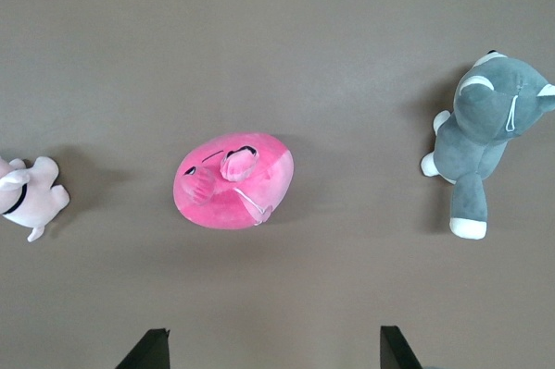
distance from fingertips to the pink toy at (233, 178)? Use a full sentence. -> The gap from the gripper tips to the pink toy at (233, 178) is around 30.7 cm.
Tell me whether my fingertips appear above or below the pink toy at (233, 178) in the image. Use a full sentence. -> In the image, the fingertips are below the pink toy at (233, 178).
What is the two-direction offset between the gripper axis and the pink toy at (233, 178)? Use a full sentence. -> The in-plane displacement from the gripper axis to the pink toy at (233, 178) amounts to 6.7 cm to the left and 5.6 cm up.
